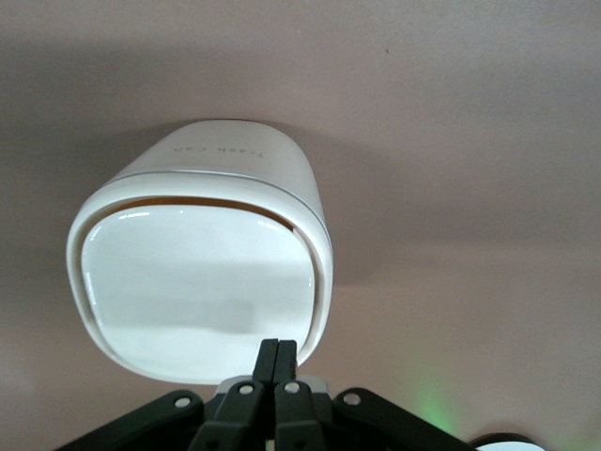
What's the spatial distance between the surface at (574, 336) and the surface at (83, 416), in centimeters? Estimated: 58.5 cm.
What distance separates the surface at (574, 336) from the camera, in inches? The depth is 15.6 in.
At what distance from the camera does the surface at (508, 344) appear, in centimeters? Roughly 39.9 cm.
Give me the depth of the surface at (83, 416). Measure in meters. 0.442 m, roughly.
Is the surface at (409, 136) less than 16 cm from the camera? Nope
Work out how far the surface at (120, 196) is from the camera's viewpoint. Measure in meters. I'd estimate 0.153 m.
